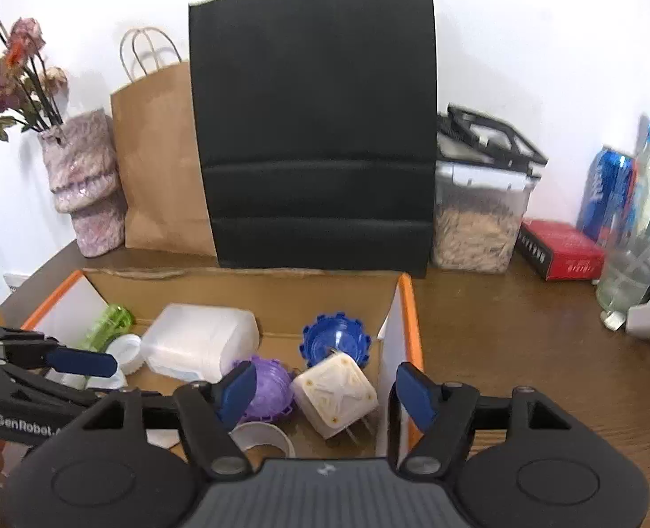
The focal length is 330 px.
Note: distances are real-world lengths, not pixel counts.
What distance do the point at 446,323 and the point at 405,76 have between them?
22.8 cm

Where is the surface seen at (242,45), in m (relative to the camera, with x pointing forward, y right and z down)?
(0.270, -0.081, -0.220)

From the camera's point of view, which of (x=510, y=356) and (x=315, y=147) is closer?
(x=510, y=356)

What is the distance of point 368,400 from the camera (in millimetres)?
187

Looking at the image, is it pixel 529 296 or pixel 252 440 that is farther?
pixel 529 296

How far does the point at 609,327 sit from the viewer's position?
248mm

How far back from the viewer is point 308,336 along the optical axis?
0.800ft

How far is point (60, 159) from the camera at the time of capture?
1.201 feet

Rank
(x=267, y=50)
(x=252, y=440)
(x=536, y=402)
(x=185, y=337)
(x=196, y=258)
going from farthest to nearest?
(x=196, y=258)
(x=267, y=50)
(x=185, y=337)
(x=252, y=440)
(x=536, y=402)

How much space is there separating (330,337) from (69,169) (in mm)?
464

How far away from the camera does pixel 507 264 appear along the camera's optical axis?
1.113 feet

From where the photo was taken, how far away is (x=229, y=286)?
0.26 meters

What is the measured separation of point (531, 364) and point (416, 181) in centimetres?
19.8

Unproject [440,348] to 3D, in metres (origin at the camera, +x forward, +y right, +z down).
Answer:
(0.261, 0.097, 0.070)

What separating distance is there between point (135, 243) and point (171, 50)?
1.014ft

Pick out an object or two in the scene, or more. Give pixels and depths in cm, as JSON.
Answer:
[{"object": "beige plug adapter", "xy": [333, 394], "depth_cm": 18.6}]

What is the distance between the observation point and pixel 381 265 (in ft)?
1.17

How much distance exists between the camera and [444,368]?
24.3cm
